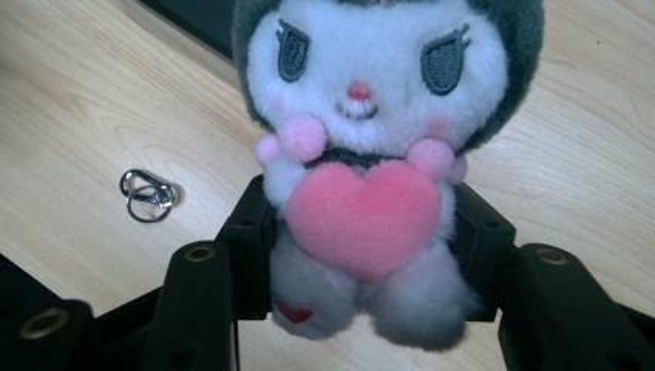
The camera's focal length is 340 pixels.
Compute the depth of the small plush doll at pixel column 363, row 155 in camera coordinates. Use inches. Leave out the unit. 2.9
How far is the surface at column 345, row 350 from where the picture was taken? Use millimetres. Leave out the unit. 248
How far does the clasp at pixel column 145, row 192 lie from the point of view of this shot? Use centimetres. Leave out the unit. 26.2
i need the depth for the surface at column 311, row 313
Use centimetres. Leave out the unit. 7.7
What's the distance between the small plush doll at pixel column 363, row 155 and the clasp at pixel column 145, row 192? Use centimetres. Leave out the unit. 24.1
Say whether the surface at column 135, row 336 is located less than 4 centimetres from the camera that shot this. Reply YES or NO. NO
